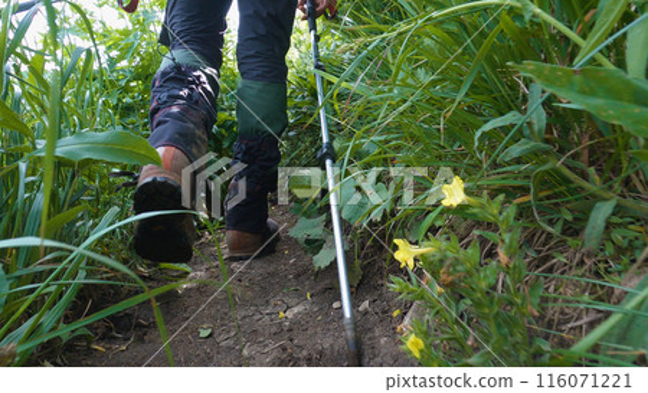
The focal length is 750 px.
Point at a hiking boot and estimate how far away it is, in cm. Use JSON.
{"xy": [163, 197], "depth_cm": 145.1}
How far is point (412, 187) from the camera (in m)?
1.404
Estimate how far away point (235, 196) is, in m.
1.821
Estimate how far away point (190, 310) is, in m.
1.560
